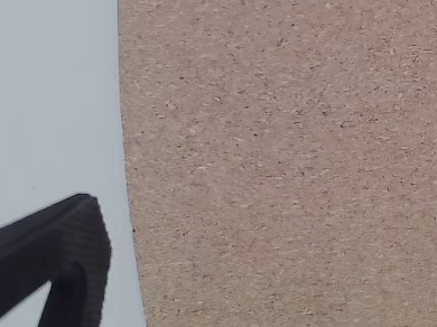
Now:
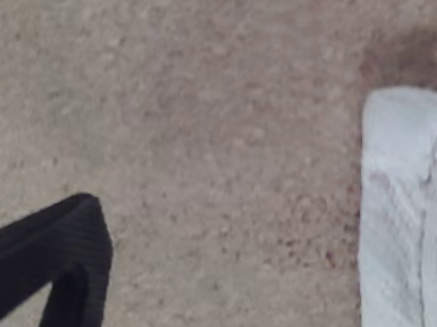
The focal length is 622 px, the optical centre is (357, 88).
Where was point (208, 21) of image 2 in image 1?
out of view
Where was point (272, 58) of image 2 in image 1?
out of view
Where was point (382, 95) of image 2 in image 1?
out of view
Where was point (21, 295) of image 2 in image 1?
on the gripper
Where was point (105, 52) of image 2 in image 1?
out of view
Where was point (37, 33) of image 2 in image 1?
out of view
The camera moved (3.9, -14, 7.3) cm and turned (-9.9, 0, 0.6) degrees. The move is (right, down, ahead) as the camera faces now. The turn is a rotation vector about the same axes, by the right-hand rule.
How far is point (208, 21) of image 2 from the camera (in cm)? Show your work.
Match in image 1: out of view, so can't triangulate
Depth ≈ 10.6 cm
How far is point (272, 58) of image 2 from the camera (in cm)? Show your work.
Match in image 1: out of view, so can't triangulate
Depth ≈ 10.7 cm
